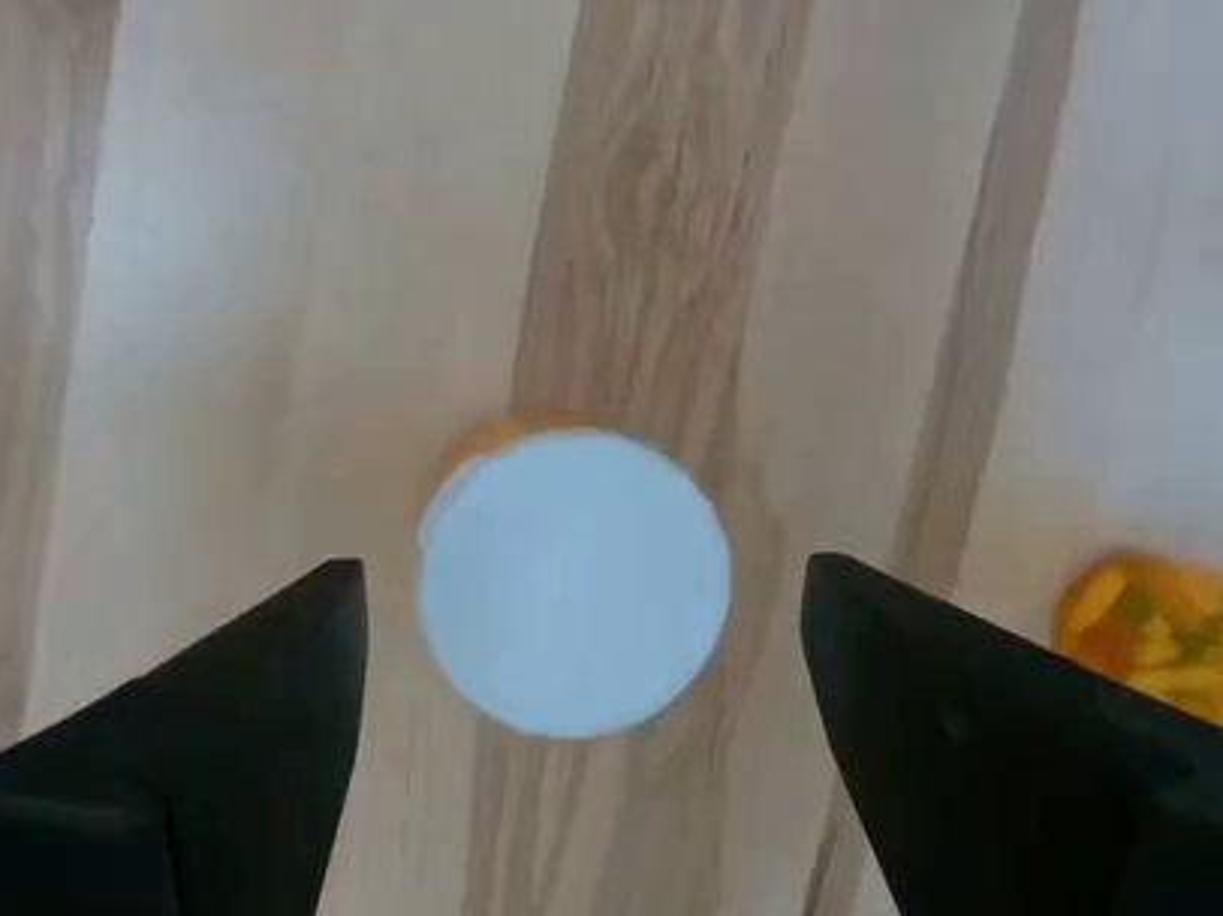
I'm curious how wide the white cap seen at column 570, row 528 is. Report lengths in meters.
0.045 meters

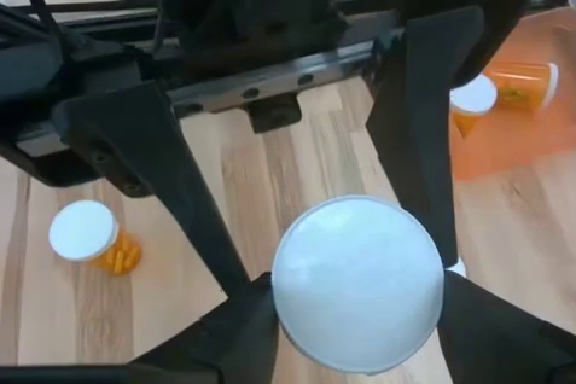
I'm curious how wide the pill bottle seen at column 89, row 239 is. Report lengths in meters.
0.042 meters

